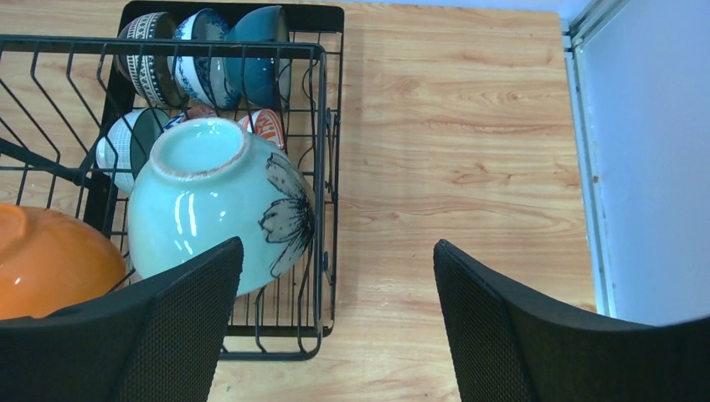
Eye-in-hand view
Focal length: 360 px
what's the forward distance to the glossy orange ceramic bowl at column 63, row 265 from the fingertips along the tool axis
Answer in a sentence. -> Measured along the approach axis, the fingertips are short of the glossy orange ceramic bowl by 18 millimeters.
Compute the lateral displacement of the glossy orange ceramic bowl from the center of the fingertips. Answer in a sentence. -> The left-right offset of the glossy orange ceramic bowl with respect to the end effector is 155 millimeters left.
